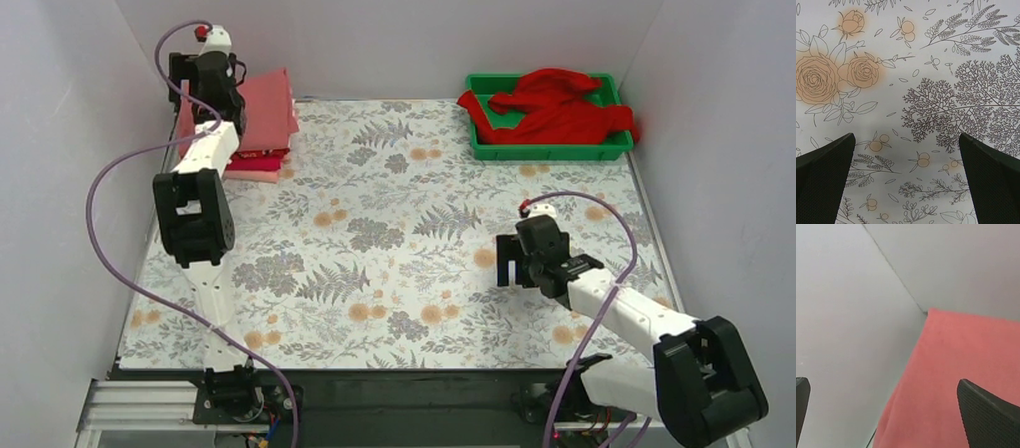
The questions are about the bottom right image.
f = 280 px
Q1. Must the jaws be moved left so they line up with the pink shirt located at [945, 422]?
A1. no

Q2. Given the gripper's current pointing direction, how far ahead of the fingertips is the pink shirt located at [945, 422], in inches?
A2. 1.2

